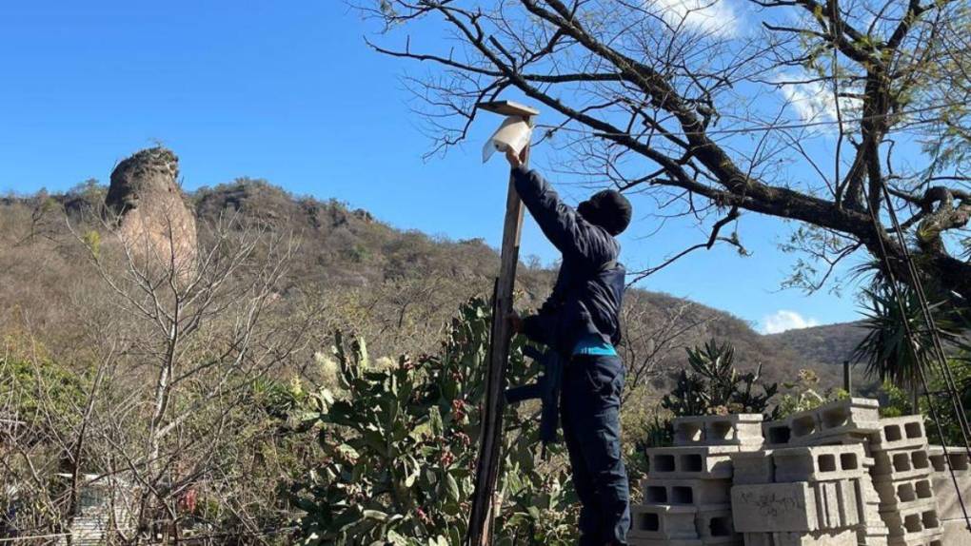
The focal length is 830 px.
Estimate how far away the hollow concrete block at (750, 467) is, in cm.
528.9
